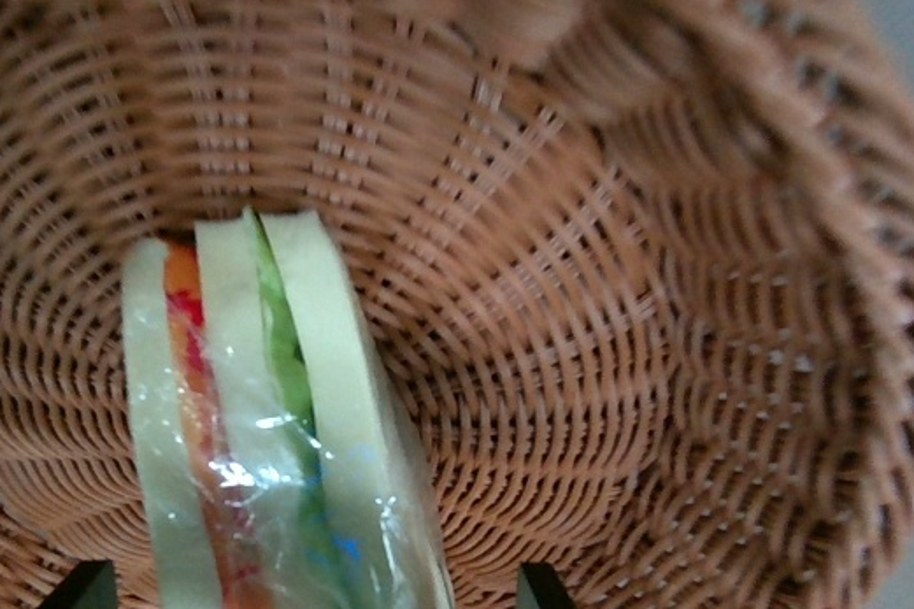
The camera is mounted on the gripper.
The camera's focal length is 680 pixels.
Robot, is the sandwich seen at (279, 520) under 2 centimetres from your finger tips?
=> No
